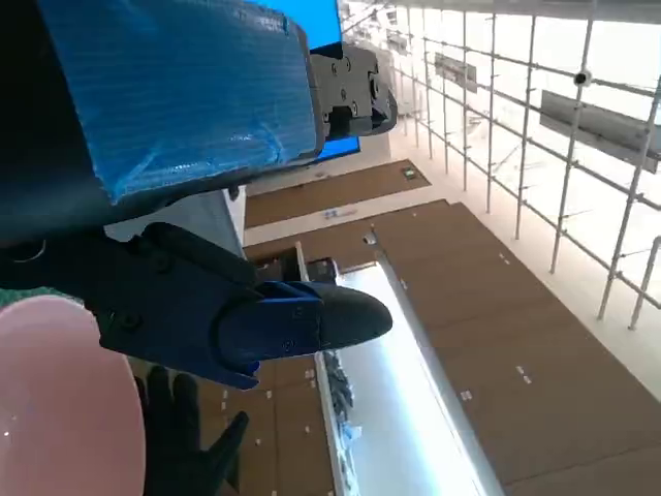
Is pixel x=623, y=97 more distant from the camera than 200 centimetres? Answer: Yes
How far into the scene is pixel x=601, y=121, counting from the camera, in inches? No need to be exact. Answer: 97 inches
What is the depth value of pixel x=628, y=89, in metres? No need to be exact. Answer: 2.31 metres
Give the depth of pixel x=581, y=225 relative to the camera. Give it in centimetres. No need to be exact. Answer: 287 centimetres
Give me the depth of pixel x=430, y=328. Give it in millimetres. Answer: 2557 millimetres
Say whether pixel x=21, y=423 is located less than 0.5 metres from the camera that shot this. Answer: Yes
